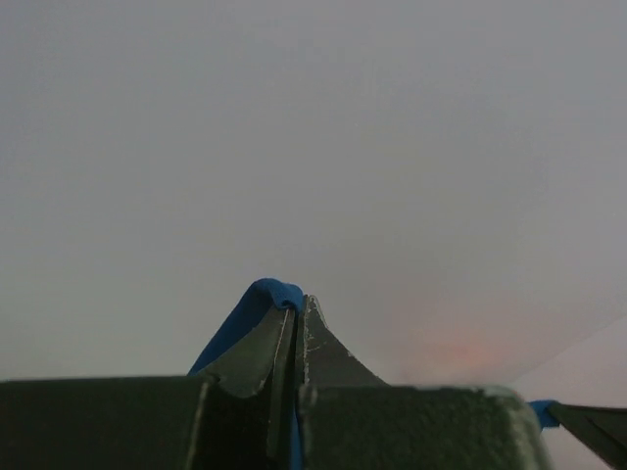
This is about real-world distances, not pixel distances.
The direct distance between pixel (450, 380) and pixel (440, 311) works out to 25.6 cm.
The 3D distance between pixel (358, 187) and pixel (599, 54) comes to 24.2 cm.
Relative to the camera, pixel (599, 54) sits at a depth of 33.4 cm.
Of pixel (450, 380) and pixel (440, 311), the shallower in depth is pixel (440, 311).
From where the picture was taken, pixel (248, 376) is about 7.3 cm away.
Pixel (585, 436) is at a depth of 38.7 cm.
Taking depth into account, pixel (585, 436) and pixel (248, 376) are 46.0 cm apart.
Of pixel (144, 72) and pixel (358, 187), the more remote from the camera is pixel (358, 187).
